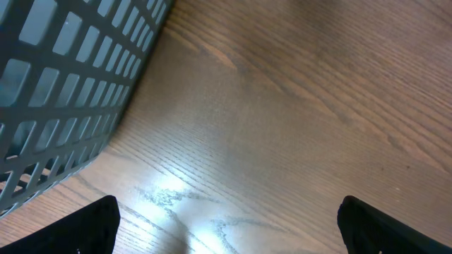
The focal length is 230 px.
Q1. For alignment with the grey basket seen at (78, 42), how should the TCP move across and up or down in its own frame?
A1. 9.8 cm left, then 5.6 cm up

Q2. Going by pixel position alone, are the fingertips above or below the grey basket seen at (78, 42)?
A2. below

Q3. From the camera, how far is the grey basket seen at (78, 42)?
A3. 15.1 cm

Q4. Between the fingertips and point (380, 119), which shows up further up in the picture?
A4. point (380, 119)

